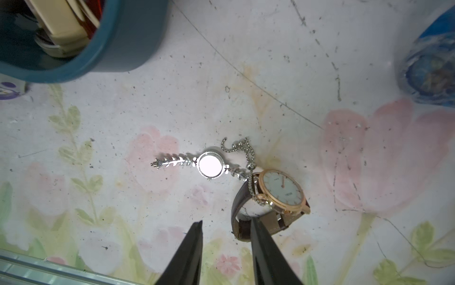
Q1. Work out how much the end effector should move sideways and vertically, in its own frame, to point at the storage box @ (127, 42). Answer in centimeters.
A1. Move 5.6cm left and 9.3cm up.

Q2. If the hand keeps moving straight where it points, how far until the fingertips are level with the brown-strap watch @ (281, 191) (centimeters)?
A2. Still 3.5cm.

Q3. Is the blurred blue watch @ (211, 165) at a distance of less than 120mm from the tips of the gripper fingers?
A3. Yes.

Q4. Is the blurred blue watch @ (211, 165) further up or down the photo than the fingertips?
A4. The blurred blue watch @ (211, 165) is further up in the photo.

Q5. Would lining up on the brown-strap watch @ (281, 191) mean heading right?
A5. Yes.

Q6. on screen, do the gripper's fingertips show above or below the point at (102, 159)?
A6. The gripper's fingertips appear below the point at (102, 159) in the image.

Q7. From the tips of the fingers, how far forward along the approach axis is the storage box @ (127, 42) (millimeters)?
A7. 39mm.

